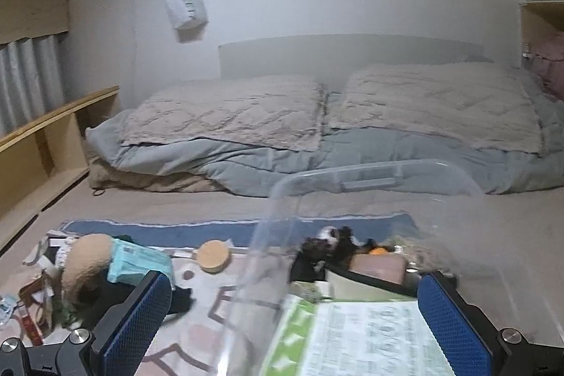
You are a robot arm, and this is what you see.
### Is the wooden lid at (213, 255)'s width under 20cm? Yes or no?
yes

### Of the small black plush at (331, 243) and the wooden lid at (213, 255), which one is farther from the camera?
Out of the wooden lid at (213, 255) and the small black plush at (331, 243), the one further from the camera is the wooden lid.

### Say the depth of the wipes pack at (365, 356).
The wipes pack at (365, 356) appears at a camera distance of 17.3cm.

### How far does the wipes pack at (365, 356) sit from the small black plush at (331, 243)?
A straight line from the small black plush at (331, 243) to the wipes pack at (365, 356) would be 22.0cm long.

